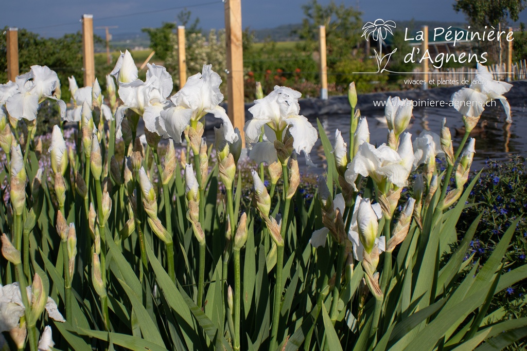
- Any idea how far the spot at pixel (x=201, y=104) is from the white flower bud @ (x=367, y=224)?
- 0.37 metres
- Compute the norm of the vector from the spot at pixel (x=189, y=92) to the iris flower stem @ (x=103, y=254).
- 0.35 metres
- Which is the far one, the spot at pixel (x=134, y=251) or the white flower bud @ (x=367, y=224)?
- the spot at pixel (x=134, y=251)
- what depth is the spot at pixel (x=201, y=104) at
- 1.23 metres
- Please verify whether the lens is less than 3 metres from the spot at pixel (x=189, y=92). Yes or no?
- yes
